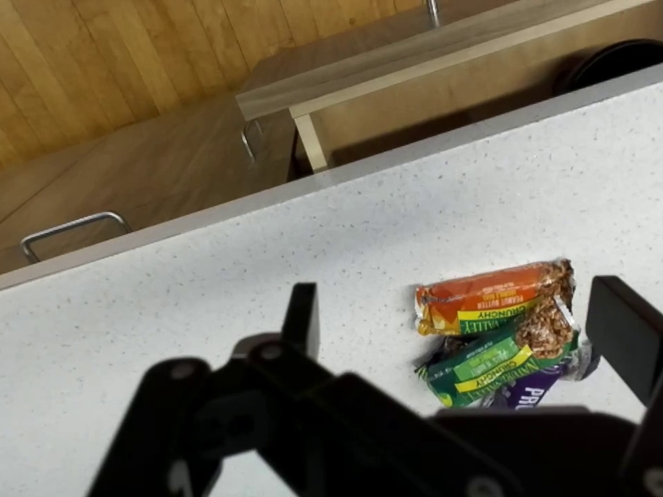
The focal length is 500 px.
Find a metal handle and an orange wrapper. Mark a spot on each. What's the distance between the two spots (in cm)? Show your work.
Metal handle: at (107, 215), depth ≈ 48.1 cm
Orange wrapper: at (466, 306), depth ≈ 38.2 cm
Difference across the image ≈ 33.0 cm
Depth difference = 48.1 - 38.2 = 9.9 cm
Straight-line distance = √(difference across the image² + depth difference²) = √(33.0² + 9.9²) = 34.5 cm
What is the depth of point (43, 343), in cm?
40.3
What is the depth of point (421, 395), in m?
0.456
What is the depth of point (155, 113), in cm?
115.2
